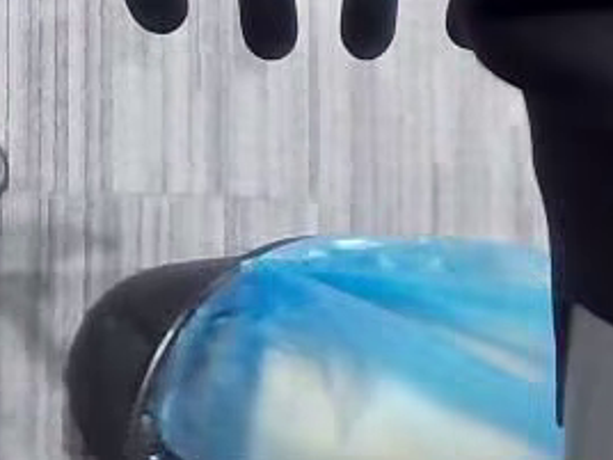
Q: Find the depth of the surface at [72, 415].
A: 0.563 meters
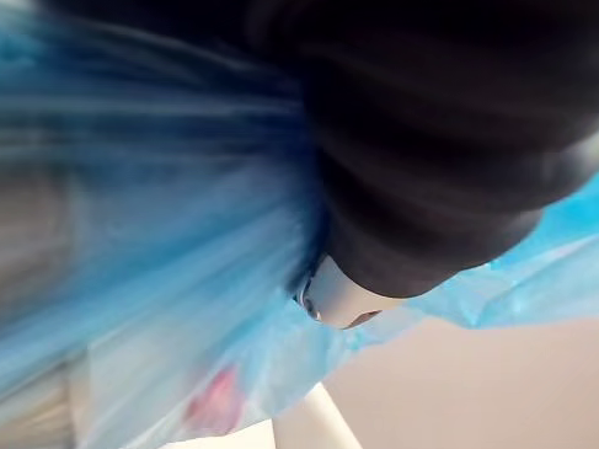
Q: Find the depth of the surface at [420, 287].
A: 0.073 meters
